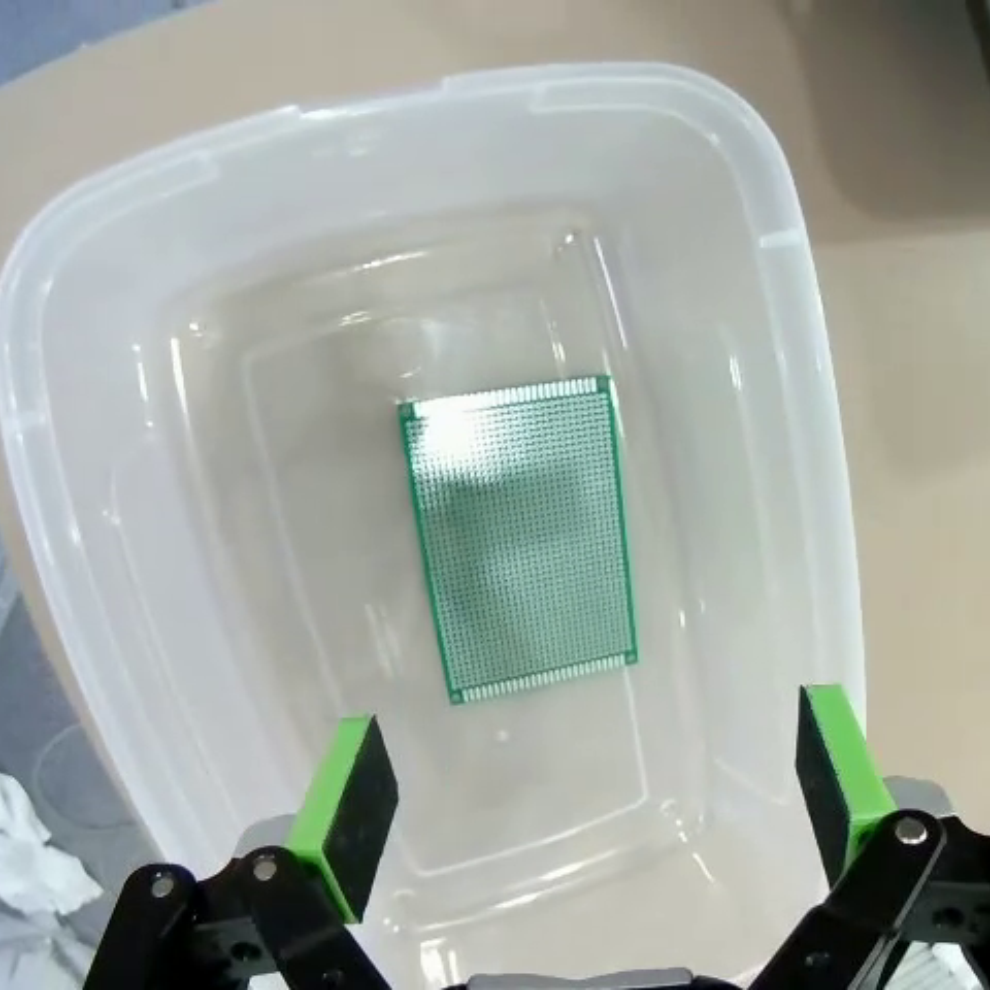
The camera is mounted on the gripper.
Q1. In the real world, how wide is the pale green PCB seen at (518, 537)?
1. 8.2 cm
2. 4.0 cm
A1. 1.

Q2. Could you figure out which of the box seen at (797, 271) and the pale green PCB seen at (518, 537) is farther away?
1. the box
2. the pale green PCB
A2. 2.

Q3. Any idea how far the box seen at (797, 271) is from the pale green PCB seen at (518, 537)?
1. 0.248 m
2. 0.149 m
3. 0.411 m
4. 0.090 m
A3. 2.

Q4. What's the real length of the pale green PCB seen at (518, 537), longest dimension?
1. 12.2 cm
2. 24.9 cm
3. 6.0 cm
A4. 1.

